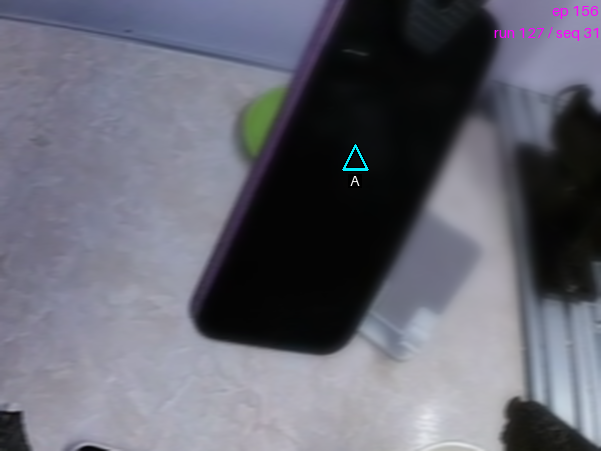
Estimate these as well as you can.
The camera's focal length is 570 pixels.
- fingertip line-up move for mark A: 29 mm right, 13 mm up
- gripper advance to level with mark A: 95 mm
